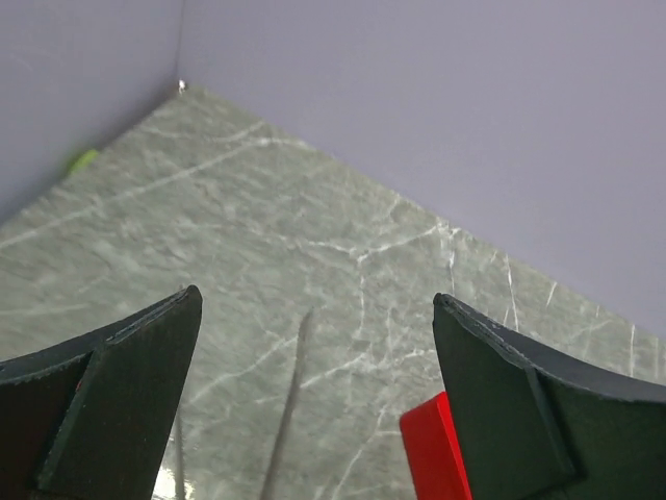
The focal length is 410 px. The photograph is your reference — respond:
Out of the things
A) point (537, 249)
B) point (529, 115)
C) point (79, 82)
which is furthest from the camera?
point (537, 249)

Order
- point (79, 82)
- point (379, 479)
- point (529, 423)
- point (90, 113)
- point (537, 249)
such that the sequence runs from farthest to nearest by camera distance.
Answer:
point (537, 249), point (90, 113), point (79, 82), point (379, 479), point (529, 423)

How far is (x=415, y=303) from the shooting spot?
49.6 cm

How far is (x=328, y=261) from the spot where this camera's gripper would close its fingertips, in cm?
33.4

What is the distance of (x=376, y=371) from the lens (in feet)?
1.383

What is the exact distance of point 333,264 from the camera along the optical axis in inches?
19.06

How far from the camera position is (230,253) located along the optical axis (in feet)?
1.441

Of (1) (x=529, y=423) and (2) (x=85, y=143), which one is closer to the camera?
(1) (x=529, y=423)

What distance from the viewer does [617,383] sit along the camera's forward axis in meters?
0.072

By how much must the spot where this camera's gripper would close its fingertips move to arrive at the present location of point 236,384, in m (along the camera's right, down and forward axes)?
(-0.078, 0.100, 0.212)

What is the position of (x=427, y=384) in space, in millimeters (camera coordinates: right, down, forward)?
(102, 142, 435)

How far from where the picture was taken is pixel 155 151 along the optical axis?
19.02 inches

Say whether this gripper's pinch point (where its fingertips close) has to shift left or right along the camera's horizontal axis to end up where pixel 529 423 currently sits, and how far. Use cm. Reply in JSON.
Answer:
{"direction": "right", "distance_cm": 4.3}

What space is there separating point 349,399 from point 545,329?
1.068 feet

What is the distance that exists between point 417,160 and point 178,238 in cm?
33.5

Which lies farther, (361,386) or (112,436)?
(361,386)

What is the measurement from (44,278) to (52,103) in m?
0.166

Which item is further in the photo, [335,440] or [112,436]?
[335,440]

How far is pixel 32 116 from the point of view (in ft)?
1.193

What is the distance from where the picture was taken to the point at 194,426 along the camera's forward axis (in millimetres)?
330

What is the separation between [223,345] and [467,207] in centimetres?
40.1

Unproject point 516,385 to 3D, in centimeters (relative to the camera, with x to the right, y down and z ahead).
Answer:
(3.8, 2.7, 8.2)

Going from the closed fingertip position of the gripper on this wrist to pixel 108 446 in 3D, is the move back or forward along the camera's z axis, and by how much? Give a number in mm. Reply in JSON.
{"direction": "back", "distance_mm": 60}

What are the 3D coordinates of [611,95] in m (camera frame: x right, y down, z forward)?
(0.308, -0.173, 0.444)

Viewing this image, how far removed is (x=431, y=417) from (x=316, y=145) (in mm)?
404

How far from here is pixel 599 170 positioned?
19.80 inches

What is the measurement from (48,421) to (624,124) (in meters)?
0.574
